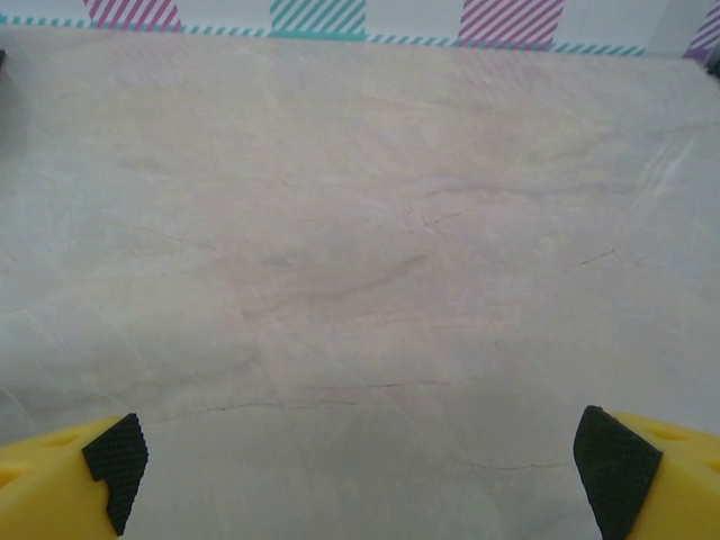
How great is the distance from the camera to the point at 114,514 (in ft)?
0.273

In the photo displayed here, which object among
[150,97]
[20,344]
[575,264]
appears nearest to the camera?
[20,344]

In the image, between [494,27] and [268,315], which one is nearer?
[268,315]

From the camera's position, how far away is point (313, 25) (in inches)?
15.73

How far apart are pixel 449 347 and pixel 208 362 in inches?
4.11

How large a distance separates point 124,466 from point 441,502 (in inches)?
4.40

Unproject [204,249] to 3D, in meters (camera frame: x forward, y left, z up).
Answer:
(0.229, 0.078, 0.012)

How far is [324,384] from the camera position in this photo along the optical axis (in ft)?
0.600

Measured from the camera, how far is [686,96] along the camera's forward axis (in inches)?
13.59

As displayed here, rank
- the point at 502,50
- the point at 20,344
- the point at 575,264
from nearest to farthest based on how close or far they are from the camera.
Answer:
the point at 20,344
the point at 575,264
the point at 502,50

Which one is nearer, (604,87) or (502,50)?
(604,87)

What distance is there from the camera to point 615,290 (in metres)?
0.219

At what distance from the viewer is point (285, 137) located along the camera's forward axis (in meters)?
0.293

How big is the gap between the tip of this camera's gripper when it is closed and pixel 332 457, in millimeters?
80

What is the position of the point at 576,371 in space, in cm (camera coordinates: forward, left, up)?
(19.0, -9.6, -4.3)

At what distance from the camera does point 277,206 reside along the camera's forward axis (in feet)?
0.822

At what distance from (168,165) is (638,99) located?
0.350 m

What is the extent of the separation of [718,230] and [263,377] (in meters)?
0.261

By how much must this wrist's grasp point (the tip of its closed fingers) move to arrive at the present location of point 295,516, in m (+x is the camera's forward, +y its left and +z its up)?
(0.059, 0.022, -0.050)

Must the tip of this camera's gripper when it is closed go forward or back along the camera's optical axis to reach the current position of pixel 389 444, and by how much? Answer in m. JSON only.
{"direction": "forward", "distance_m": 0.075}

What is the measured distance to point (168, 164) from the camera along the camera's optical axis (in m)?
0.272

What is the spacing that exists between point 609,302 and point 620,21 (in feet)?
1.048

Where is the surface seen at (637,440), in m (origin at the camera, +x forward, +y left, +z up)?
(0.075, -0.048, -0.029)

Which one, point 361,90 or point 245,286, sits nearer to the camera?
point 245,286

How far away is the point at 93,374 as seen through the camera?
18.3 cm

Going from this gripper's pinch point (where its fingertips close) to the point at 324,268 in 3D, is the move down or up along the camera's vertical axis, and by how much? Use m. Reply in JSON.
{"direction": "up", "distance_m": 0.037}

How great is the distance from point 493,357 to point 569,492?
0.188 feet
